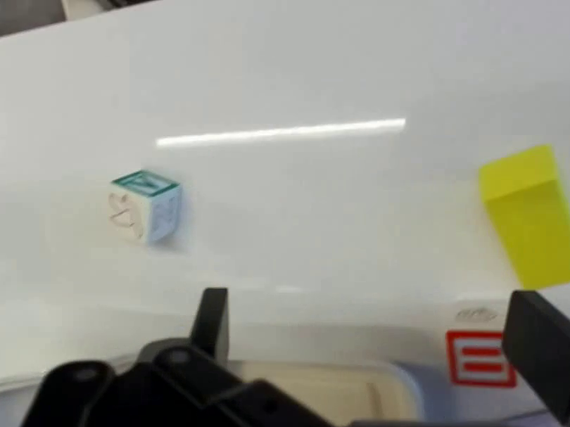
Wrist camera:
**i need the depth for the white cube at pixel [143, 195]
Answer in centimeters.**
Roughly 29 cm from the viewpoint.

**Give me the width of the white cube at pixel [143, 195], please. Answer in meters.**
Somewhere near 0.04 m.

